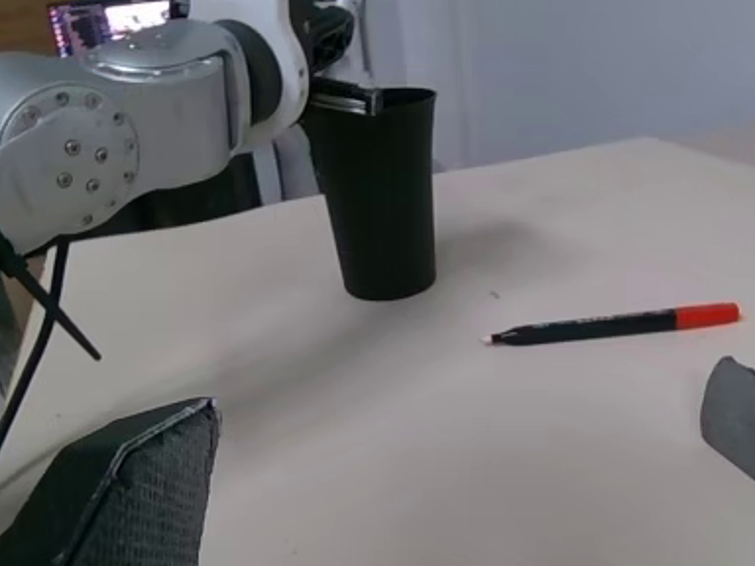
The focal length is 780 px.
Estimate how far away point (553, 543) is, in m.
0.272
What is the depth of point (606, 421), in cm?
33.5
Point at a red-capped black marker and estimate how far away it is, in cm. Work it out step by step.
Pixel: (712, 315)
Endpoints: (484, 340), (740, 312)
Span in the image = √((740 − 484)² + (340 − 312)²) = 258 px
Physical span ≈ 13.2 cm
Depth = focal length × physical span ÷ span in the image = 780 × 13.2 ÷ 258 = 39.9 cm
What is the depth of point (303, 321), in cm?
46.4
